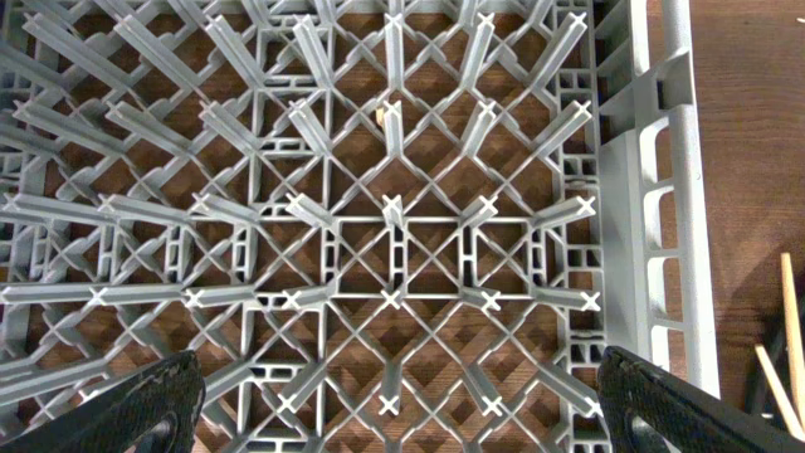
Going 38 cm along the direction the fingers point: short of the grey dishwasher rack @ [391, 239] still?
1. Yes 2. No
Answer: 2.
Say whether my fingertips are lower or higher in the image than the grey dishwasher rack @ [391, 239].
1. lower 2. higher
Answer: 1.
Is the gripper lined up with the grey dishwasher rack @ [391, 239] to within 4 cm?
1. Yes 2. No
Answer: 2.
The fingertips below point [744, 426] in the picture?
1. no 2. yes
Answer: 1.
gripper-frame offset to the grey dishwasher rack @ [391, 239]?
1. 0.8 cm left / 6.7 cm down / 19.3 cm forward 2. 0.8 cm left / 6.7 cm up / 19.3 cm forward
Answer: 1.
